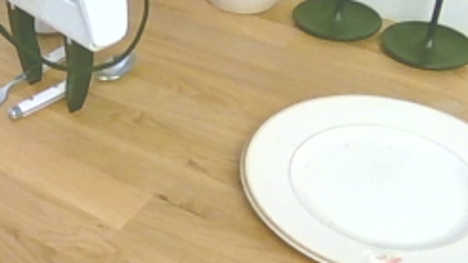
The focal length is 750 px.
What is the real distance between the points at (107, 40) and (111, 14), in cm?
2.4
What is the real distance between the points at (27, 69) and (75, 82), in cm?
9.4
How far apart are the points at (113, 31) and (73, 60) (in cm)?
6.9
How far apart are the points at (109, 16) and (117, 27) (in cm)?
1.5
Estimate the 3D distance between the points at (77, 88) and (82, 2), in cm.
11.6
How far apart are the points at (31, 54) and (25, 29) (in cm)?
3.1
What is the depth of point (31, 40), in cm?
78.3
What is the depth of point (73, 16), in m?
0.663
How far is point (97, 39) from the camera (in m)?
0.650
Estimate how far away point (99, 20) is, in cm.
64.2
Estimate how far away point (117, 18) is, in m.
0.654
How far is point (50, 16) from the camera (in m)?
0.693
